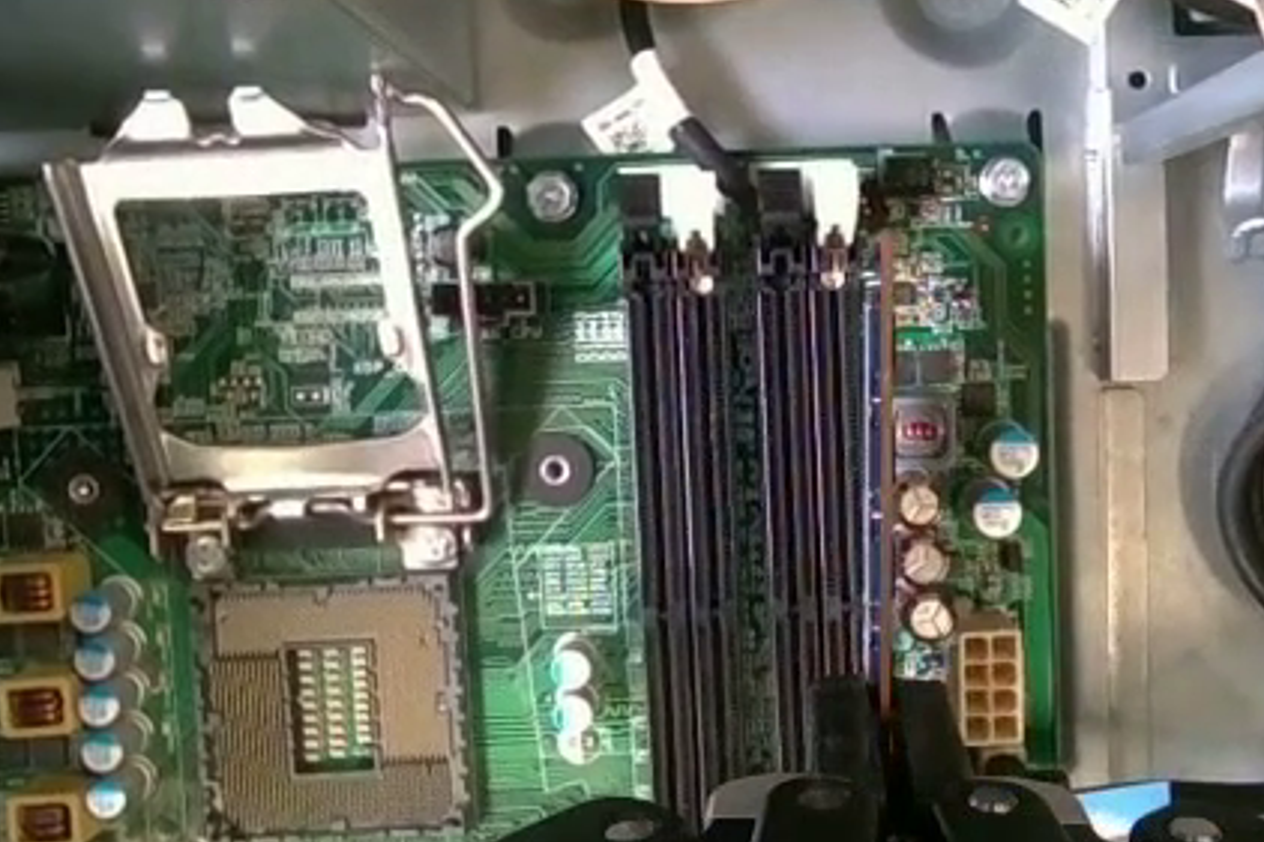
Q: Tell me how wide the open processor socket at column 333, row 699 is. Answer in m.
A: 0.04 m.
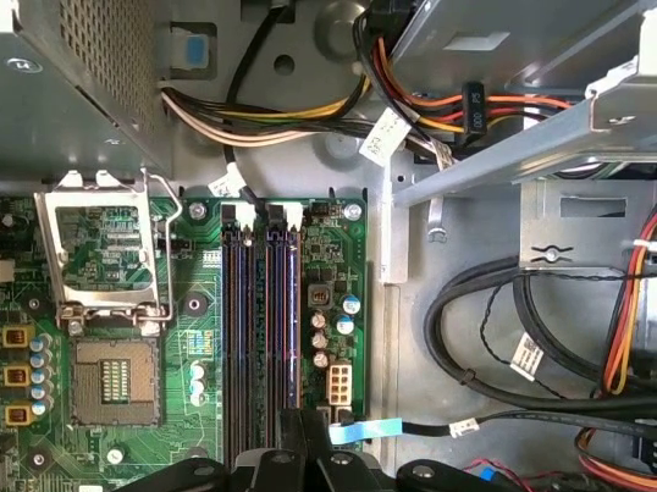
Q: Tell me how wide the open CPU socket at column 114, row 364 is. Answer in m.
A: 0.04 m.
